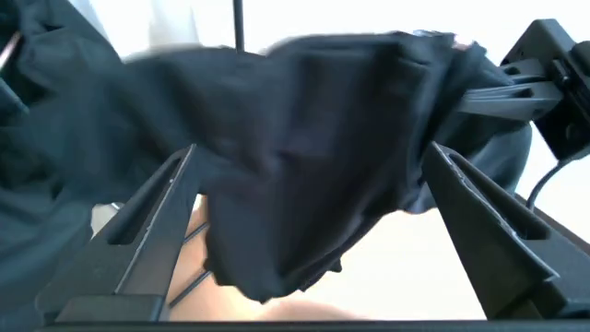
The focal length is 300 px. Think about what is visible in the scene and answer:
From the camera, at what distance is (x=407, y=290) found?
121.3cm

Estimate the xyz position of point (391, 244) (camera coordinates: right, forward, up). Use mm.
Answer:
(430, 1315, -348)

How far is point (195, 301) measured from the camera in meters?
1.11

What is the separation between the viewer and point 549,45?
0.26 meters

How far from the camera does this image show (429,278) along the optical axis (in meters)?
1.25

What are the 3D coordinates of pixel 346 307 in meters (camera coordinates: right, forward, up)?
(0.205, 1.154, -0.548)

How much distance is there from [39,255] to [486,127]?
54.4cm

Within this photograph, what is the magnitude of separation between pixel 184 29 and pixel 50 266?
0.56 metres

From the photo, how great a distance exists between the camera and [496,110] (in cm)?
23.4

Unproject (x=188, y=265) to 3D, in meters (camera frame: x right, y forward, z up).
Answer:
(-0.411, 1.181, -0.393)

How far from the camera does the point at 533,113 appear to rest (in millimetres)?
245

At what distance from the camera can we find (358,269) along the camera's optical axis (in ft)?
4.07

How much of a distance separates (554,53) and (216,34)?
805 mm

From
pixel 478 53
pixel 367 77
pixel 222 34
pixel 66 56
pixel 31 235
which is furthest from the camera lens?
pixel 222 34

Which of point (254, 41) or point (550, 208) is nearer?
point (254, 41)

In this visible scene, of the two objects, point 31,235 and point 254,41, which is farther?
point 254,41

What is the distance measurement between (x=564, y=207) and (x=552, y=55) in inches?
57.40

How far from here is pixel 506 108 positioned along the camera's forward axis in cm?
23.4

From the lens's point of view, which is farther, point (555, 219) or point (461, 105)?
point (555, 219)

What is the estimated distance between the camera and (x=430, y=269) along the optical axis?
4.169 feet

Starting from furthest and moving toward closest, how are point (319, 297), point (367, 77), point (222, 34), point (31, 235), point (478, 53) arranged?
1. point (319, 297)
2. point (222, 34)
3. point (31, 235)
4. point (367, 77)
5. point (478, 53)

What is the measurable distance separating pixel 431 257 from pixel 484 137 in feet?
3.94

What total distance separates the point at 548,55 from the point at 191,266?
1212 millimetres
